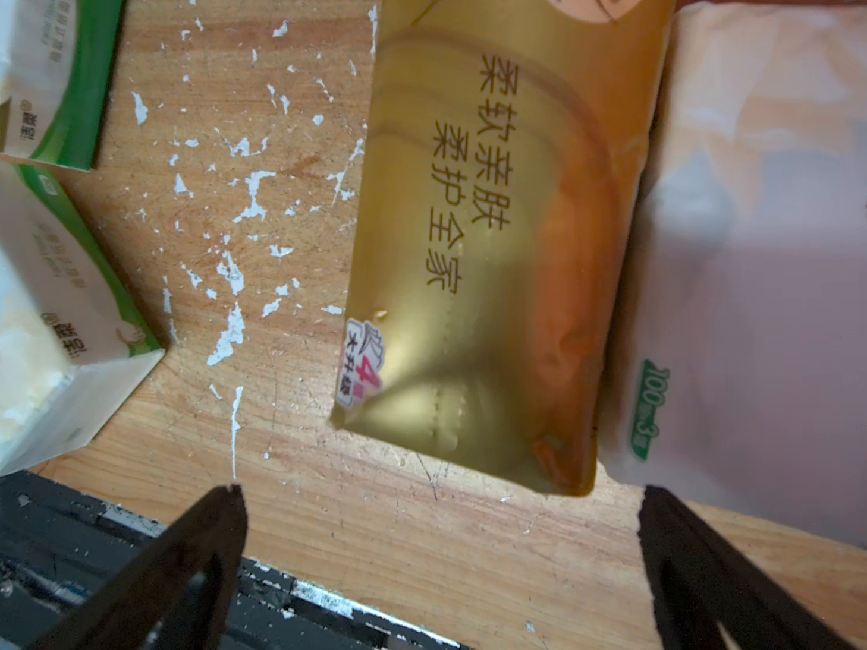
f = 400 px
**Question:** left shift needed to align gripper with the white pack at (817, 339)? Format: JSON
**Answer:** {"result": false}

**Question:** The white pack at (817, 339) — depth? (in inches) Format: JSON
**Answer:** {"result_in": 4.1}

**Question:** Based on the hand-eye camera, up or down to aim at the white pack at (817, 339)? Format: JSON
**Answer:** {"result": "up"}

